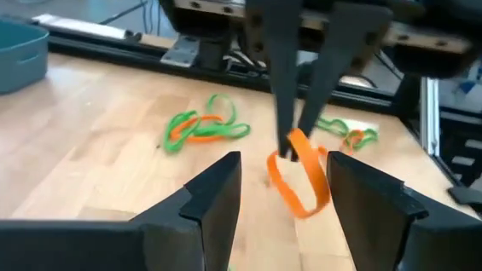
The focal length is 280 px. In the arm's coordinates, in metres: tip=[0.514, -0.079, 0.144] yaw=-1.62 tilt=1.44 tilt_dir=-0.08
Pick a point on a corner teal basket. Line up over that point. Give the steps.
Corner teal basket: at (20, 66)
Where the gripper would land: below the picture
Gap right in the picture ≈ -0.291 m
Gap up in the picture ≈ 0.241 m
Picture right, in the arm's axes = (cos(yaw), sin(yaw)) = (cos(-1.62), sin(-1.62)) = (-0.049, -0.999)
Picture up, in the arm's axes = (-sin(yaw), cos(yaw)) = (0.999, -0.049)
Move = gap right · picture right + gap up · picture up = -0.291 · (-0.049, -0.999) + 0.241 · (0.999, -0.049) = (0.255, 0.279) m
New position = tip + move = (0.514, -0.079) + (0.255, 0.279) = (0.769, 0.200) m
Length of the move = √(0.255² + 0.279²) = 0.378 m
Already lined up (within 0.02 m)? 0.378 ≥ 0.02, so no
